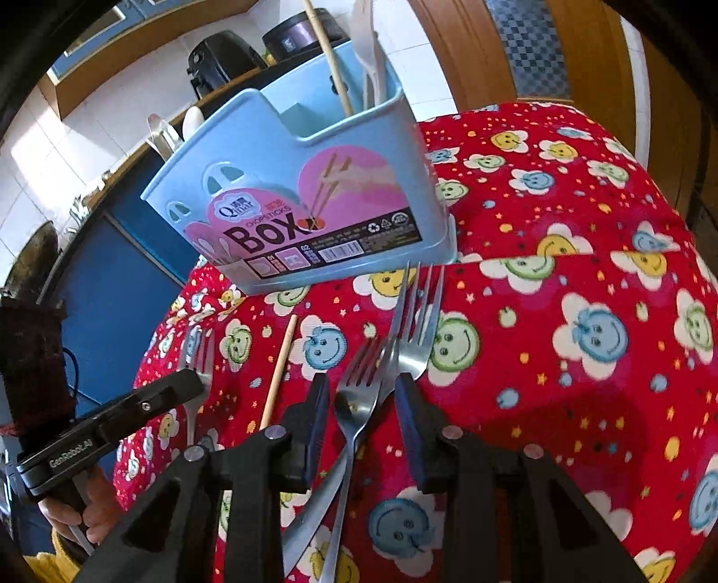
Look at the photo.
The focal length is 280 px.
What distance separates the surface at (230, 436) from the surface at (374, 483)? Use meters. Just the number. 0.106
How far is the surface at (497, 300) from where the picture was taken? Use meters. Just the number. 0.117
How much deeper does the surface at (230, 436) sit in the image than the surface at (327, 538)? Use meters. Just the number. 0.060
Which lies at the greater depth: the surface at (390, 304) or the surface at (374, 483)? surface at (390, 304)
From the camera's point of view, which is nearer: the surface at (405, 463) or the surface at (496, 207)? surface at (405, 463)
